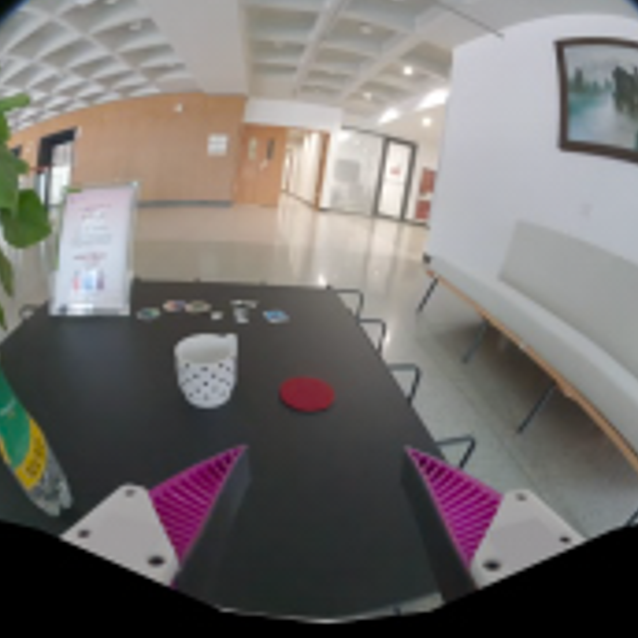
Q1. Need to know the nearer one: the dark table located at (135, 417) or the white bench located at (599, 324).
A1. dark table

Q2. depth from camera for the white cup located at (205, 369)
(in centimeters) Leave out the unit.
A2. 41.4

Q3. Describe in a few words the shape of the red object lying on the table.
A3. Flat and round

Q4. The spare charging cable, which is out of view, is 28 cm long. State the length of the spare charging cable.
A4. The spare charging cable is 28 cm long.

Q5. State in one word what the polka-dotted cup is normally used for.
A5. Drinking

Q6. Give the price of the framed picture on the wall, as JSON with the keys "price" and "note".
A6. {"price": null, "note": "The price can't be told from the photo."}

